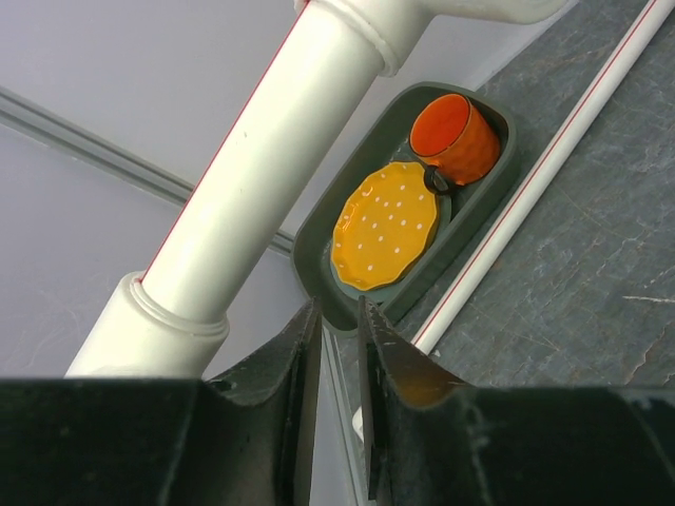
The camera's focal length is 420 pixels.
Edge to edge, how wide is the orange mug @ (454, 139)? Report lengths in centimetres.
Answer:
Approx. 8.9 cm
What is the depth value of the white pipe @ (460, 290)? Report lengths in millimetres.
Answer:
Approx. 482 mm
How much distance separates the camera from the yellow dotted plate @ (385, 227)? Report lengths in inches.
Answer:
Approx. 23.2 in
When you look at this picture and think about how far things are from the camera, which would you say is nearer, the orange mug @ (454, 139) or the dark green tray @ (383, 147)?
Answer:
The orange mug
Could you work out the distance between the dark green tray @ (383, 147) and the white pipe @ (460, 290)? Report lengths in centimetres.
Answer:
Approx. 27.8 cm
